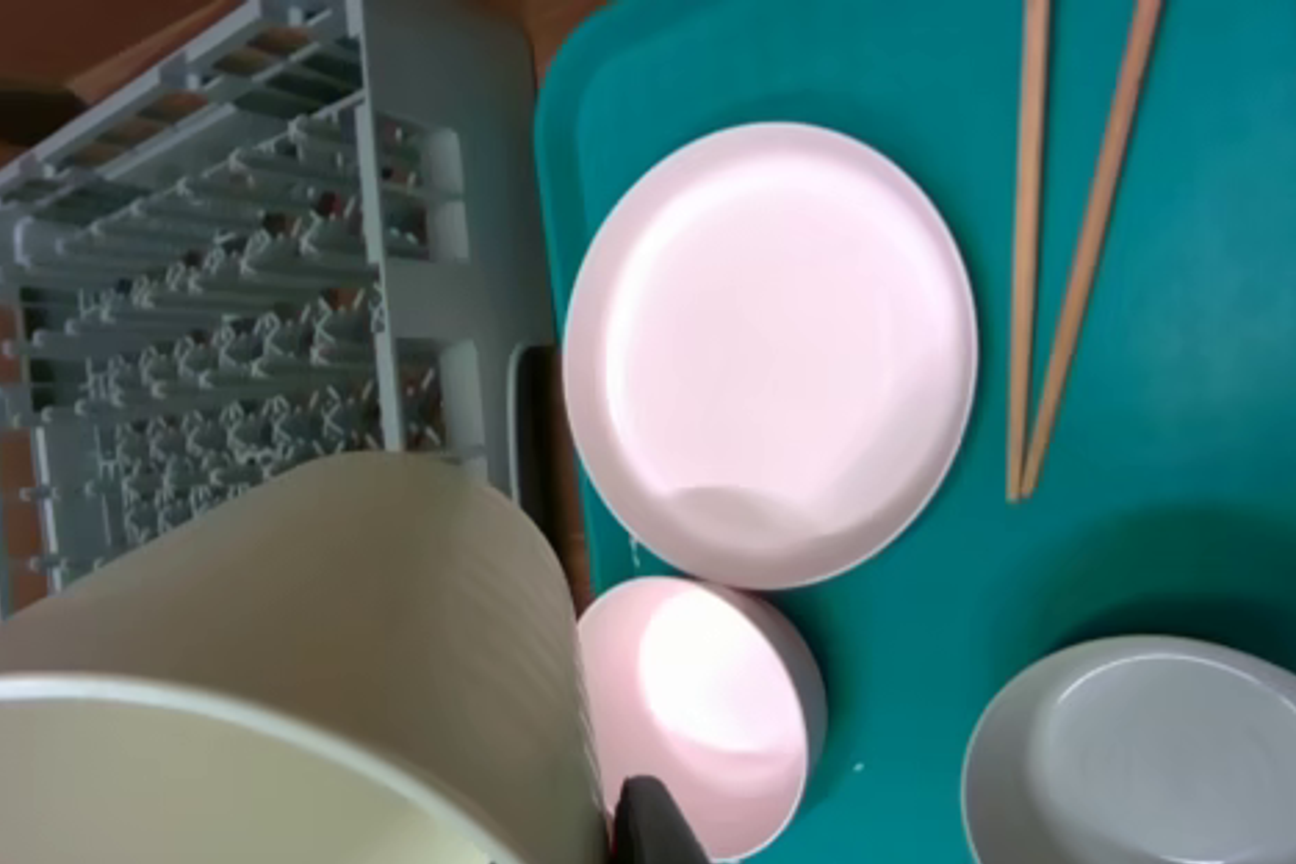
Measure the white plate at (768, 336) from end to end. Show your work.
True size ≈ 18.6 cm
Edges: (771, 126), (771, 588)
Apparent size = 588 - 126 = 462 px
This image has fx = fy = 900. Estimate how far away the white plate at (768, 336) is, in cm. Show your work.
Depth = focal length × true size / apparent size = 900 × 18.6 / 462 = 36.2 cm
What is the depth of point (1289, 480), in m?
0.276
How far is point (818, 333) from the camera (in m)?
0.363
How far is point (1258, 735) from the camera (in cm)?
28.4
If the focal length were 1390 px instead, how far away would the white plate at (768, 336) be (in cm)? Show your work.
Depth = focal length × true size / apparent size = 1390 × 18.6 / 462 = 56.0 cm
